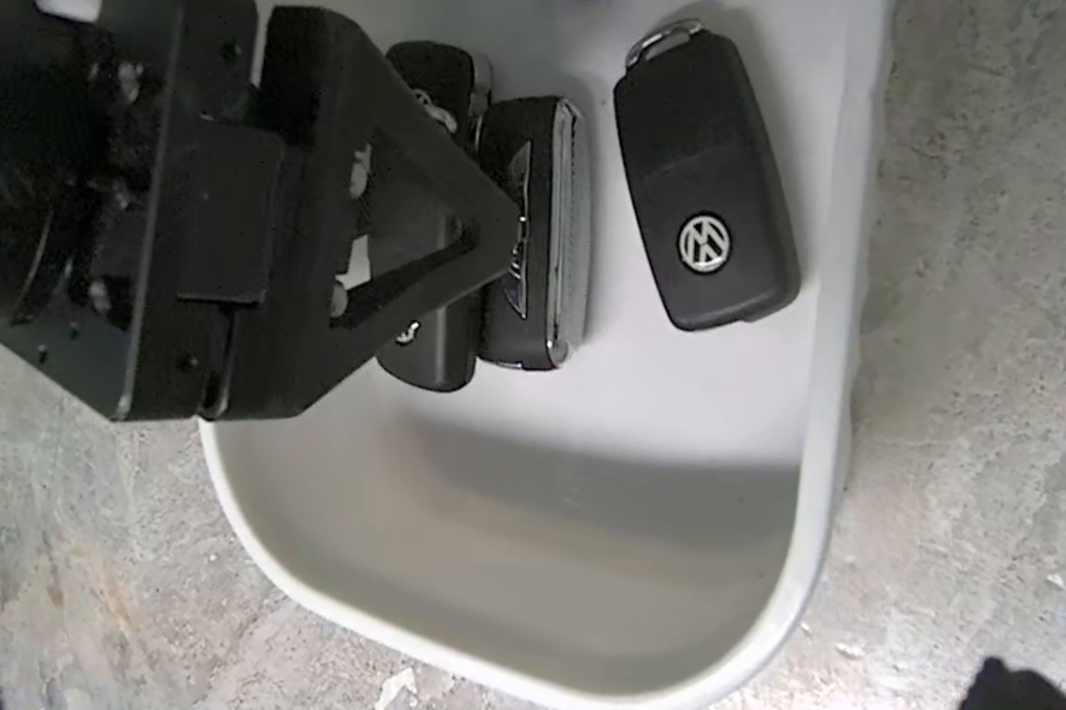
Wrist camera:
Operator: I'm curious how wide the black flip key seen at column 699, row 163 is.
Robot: I'd estimate 3.5 centimeters.
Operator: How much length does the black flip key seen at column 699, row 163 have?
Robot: My estimate is 7.2 centimeters.
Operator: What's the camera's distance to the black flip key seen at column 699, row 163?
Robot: 23.5 centimeters, roughly.
